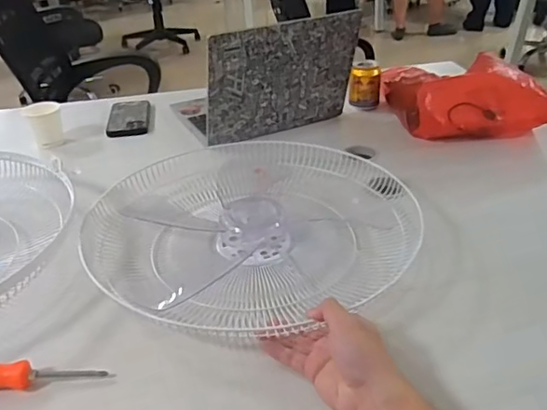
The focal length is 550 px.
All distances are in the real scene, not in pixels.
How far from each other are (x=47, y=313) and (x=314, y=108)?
657 millimetres

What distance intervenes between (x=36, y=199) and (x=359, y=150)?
55.4 centimetres

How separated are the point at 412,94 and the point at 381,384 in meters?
0.703

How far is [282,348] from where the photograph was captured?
0.579 metres

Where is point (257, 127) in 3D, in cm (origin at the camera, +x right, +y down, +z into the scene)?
(-3.1, -15.1, 107.3)

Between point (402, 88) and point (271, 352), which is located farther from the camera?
point (402, 88)

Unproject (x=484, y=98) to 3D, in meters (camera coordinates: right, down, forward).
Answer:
(0.382, -0.194, 1.002)

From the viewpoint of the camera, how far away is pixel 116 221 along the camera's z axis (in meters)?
0.796

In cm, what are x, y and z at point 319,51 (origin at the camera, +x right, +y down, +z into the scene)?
(8.4, -28.2, 101.5)

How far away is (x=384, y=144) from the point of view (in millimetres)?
1043

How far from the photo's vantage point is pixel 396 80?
113.7 centimetres

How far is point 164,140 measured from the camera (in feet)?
3.559

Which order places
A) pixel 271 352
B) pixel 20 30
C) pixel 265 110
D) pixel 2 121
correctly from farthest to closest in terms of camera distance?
pixel 20 30 > pixel 2 121 > pixel 265 110 > pixel 271 352

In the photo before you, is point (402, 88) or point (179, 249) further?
point (402, 88)

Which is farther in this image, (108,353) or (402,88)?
(402,88)

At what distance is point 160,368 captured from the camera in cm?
57.6

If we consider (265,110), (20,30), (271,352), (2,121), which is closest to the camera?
(271,352)

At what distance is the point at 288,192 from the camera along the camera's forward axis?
88.9 cm

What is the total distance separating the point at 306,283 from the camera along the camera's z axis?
680mm

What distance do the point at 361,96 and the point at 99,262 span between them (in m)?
0.684

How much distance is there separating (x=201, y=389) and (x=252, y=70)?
0.593 metres

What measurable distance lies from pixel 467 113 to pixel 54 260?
0.736 metres

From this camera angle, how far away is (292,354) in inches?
22.53
